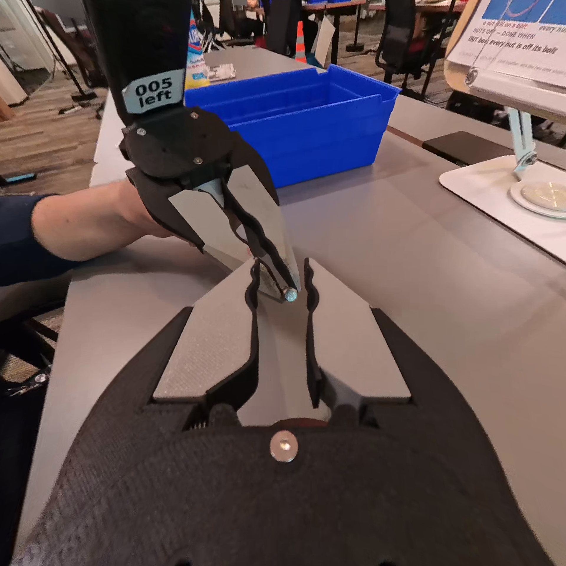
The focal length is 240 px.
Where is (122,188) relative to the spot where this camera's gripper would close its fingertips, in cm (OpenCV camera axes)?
(-15.1, -7.4, 7.1)

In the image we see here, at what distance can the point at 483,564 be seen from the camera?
0.036 metres

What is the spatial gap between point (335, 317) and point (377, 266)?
19.8cm

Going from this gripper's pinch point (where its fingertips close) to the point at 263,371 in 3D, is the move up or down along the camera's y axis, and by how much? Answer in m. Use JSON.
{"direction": "down", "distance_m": 0.090}

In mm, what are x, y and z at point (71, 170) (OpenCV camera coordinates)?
(-2035, -1083, 2282)

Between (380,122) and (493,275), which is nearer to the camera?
(493,275)

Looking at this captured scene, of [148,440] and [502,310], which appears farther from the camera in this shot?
[502,310]

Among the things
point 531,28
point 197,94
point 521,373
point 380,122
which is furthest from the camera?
point 197,94

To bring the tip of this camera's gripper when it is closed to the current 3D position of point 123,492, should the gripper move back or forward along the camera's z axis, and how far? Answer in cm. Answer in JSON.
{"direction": "back", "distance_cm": 10.9}

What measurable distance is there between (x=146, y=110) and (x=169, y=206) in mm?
70

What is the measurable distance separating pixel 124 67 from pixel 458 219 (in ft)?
1.179

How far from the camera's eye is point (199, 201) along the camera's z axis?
160 mm

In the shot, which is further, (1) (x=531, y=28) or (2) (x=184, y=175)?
(1) (x=531, y=28)

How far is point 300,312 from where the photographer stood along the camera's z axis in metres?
0.236

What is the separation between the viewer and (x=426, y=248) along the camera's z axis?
27.6 cm

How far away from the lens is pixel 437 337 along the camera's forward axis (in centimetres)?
20.9

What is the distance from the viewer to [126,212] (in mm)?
231

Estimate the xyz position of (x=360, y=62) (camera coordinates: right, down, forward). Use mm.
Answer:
(1324, -3751, 4032)

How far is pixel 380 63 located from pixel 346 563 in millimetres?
3347

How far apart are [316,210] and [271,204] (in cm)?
18.1

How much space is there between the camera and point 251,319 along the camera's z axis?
0.090 meters

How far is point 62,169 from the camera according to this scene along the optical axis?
90.98 inches

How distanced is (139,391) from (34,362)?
548 mm

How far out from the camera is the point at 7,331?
36.8 centimetres

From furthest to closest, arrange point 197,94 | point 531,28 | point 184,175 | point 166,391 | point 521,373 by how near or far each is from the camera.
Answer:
point 197,94
point 531,28
point 521,373
point 184,175
point 166,391

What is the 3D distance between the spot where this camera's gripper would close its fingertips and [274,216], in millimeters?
38

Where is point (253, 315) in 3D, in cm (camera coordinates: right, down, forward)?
(-1.2, 1.3, 9.3)
